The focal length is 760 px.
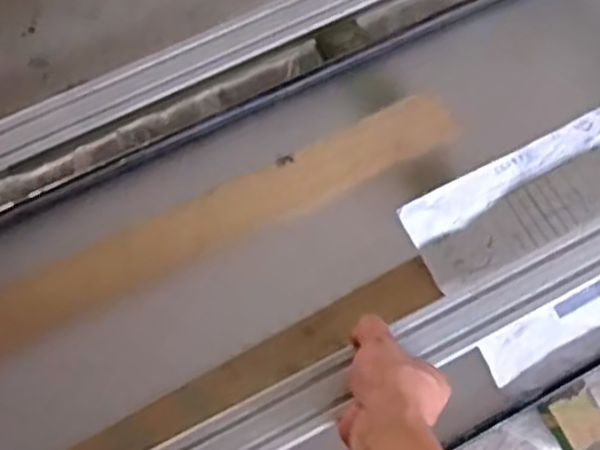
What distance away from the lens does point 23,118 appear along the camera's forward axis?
799 millimetres

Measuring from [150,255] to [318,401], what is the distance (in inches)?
8.58

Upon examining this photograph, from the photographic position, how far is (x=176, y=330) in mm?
753

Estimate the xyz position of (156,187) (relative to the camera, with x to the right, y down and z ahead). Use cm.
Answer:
(-14.8, -3.9, 77.9)

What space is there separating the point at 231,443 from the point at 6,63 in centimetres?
149.3

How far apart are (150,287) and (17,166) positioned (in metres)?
0.206

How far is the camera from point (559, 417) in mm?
749

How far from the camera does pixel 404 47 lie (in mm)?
834

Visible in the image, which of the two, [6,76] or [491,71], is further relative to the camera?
[6,76]

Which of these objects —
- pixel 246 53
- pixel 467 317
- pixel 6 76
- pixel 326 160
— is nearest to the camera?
pixel 467 317

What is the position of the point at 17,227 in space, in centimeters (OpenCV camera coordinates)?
(-27.6, 0.2, 73.4)

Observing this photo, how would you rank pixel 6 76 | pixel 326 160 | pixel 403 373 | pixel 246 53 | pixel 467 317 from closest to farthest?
pixel 403 373
pixel 467 317
pixel 326 160
pixel 246 53
pixel 6 76

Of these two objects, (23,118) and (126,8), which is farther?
(126,8)

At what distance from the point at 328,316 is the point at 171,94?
0.318 meters

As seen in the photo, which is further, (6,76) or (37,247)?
(6,76)

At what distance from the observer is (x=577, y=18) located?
876mm

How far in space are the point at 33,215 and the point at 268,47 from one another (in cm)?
33.0

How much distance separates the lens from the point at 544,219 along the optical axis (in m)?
0.770

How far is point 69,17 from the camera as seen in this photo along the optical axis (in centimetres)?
185.6

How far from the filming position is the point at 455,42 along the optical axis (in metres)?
0.853

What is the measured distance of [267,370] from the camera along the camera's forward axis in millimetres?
703

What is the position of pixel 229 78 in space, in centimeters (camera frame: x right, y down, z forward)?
(-8.1, -16.9, 87.6)

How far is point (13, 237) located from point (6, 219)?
1.9 cm
